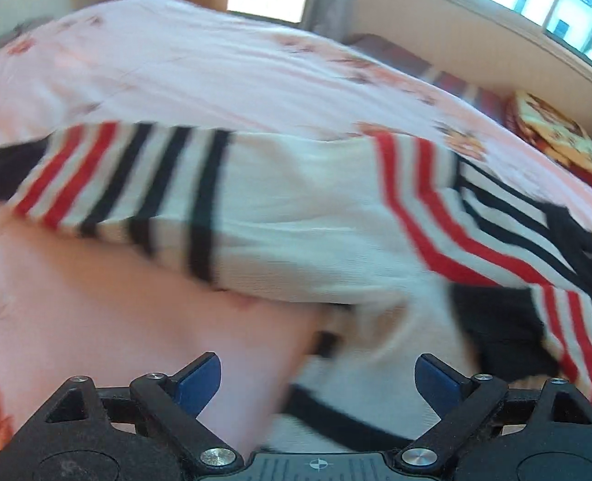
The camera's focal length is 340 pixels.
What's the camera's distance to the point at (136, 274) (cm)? 18.9
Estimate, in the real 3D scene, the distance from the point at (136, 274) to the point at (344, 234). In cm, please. 13.0
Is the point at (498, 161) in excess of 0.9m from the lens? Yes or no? no
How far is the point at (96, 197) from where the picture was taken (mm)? 206
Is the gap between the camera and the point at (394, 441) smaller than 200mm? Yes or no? yes
